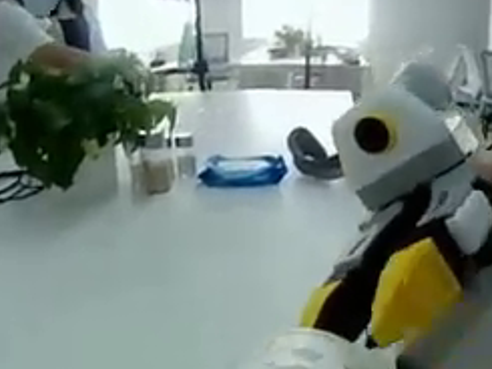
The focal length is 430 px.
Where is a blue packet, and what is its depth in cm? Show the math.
Location: (237, 169)
Opposite edges: (199, 171), (286, 171)
Apparent size = 286 - 199 = 87 px
Actual size ≈ 17.8 cm
Depth = focal length · actual size / apparent size = 430 · 17.8 / 87 = 88.0 cm
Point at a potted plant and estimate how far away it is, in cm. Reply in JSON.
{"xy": [65, 111], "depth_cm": 65.9}
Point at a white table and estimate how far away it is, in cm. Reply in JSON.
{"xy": [75, 307], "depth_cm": 50.7}
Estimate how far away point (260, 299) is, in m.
0.53
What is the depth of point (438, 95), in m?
0.24
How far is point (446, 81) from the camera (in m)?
0.24
